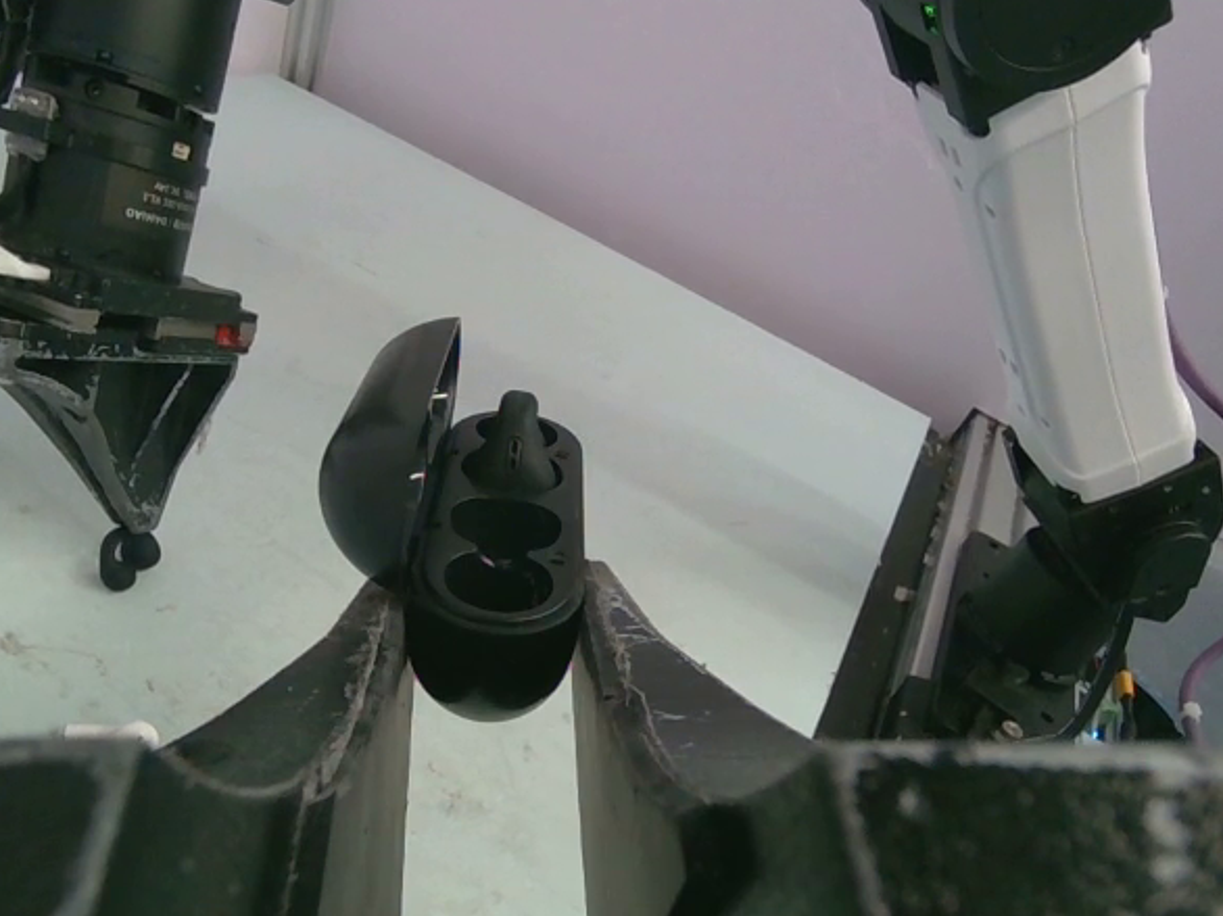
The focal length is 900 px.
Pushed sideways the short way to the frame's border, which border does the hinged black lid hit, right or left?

Left.

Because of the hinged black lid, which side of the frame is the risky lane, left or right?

Left.

